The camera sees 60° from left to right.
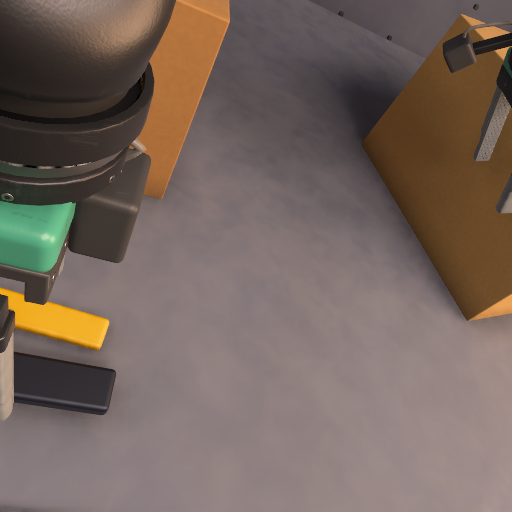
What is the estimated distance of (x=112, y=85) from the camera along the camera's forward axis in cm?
11.4

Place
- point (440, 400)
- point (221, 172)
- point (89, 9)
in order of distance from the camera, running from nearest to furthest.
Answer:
1. point (89, 9)
2. point (440, 400)
3. point (221, 172)

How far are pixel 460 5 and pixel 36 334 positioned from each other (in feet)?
4.191

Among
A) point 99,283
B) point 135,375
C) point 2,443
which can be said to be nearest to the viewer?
point 2,443

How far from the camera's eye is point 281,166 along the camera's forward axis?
648 millimetres

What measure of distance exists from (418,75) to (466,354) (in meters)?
0.413

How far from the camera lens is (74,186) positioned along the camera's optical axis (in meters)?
0.135

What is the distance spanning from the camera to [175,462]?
0.360 meters

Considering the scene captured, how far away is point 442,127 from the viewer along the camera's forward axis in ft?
2.099

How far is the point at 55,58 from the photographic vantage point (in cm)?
9.8

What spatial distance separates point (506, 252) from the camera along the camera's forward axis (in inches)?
22.32

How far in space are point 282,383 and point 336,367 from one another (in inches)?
2.85

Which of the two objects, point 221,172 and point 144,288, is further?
point 221,172

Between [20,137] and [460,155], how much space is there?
62.2 cm

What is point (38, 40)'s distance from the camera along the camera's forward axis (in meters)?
0.094

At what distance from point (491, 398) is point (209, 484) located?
1.251 feet

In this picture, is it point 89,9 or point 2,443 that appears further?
point 2,443

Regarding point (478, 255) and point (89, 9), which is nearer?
point (89, 9)

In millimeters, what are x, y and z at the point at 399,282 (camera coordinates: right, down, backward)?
(196, 36, -607)

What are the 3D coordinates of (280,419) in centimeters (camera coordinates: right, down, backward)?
(2.3, 15.4, -41.9)

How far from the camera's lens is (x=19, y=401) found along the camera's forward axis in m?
0.325

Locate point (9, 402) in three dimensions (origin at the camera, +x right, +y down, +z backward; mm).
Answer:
(-120, 72, -217)

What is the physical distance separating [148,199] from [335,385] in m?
0.291
